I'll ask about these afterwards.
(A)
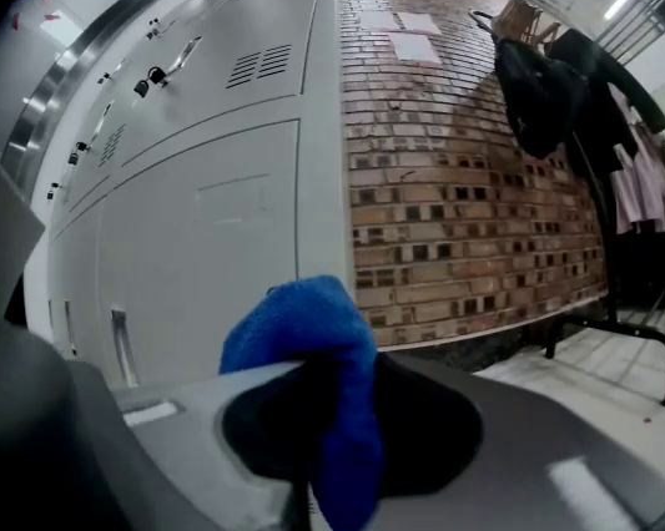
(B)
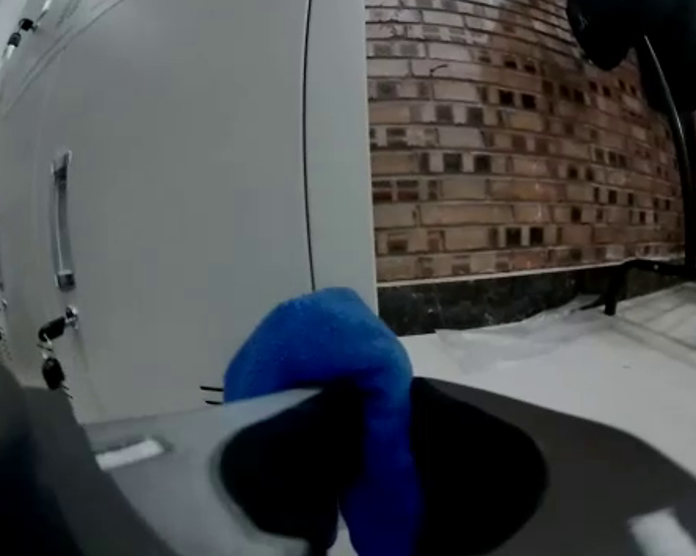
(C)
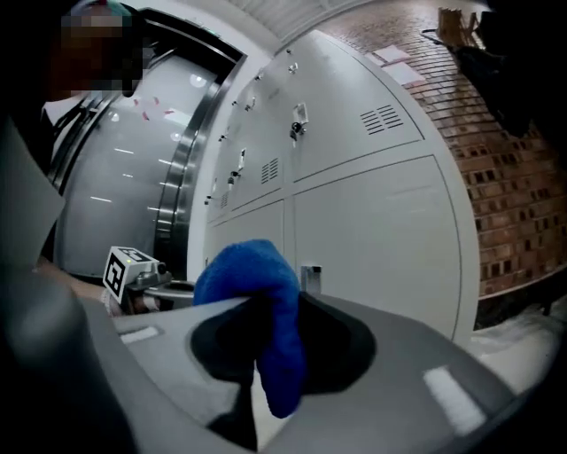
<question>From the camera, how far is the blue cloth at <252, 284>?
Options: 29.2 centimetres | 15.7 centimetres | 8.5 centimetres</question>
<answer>8.5 centimetres</answer>
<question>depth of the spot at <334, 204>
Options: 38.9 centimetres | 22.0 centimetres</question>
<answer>22.0 centimetres</answer>
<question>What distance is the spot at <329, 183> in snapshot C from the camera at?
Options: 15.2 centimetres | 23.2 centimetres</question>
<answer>23.2 centimetres</answer>
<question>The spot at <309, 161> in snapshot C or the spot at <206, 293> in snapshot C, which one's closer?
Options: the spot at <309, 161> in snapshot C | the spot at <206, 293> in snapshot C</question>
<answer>the spot at <206, 293> in snapshot C</answer>
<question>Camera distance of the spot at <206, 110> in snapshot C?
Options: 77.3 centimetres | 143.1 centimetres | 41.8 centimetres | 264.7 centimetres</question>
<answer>77.3 centimetres</answer>
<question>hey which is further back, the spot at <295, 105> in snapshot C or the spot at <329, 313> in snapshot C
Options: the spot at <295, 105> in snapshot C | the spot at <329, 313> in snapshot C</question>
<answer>the spot at <295, 105> in snapshot C</answer>
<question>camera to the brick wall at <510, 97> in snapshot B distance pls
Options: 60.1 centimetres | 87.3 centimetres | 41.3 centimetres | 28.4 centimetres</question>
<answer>41.3 centimetres</answer>
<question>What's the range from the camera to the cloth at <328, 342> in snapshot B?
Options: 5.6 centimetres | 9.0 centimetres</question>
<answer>9.0 centimetres</answer>
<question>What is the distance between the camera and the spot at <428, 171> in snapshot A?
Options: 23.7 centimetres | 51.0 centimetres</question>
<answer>51.0 centimetres</answer>
